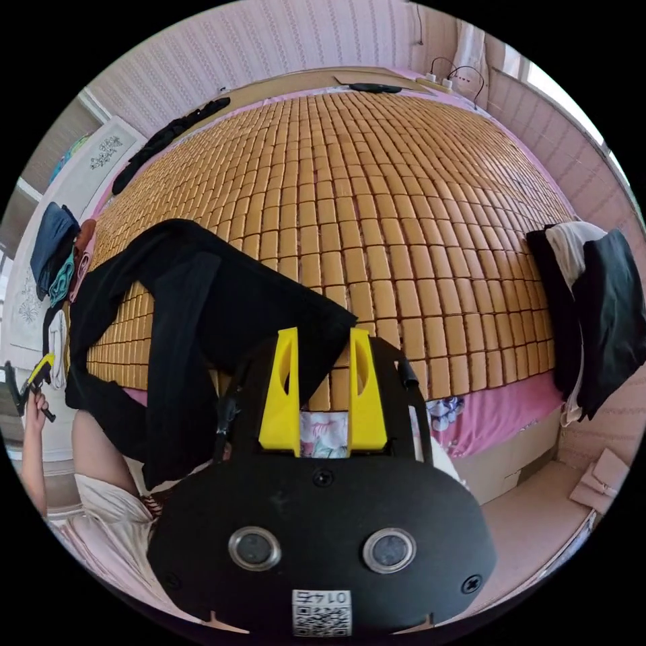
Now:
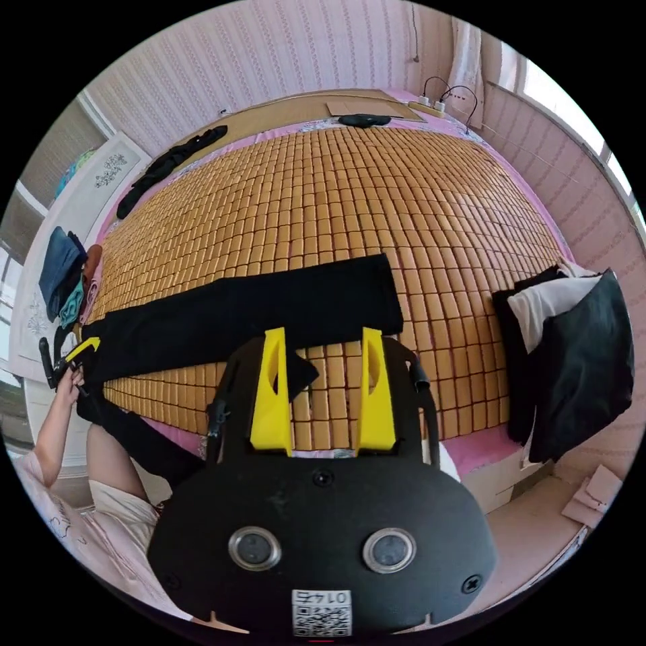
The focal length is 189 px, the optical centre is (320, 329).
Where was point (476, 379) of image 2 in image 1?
[520, 319]
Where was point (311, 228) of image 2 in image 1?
[331, 167]
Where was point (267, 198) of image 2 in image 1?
[278, 147]
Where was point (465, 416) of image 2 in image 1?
[516, 359]
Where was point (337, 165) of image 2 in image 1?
[350, 123]
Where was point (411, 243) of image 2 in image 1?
[437, 185]
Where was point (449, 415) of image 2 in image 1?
[502, 357]
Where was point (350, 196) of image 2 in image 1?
[369, 145]
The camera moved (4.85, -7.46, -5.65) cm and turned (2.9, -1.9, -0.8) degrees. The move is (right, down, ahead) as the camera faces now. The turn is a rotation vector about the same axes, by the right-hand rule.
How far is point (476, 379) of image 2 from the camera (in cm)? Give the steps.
Same point in image 1: (520, 319)
Lens distortion: too large to triangulate
Depth by eye: about 21.6 cm
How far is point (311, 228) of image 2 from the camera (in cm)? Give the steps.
Same point in image 1: (331, 167)
Lens distortion: too large to triangulate
Depth by eye: about 32.2 cm
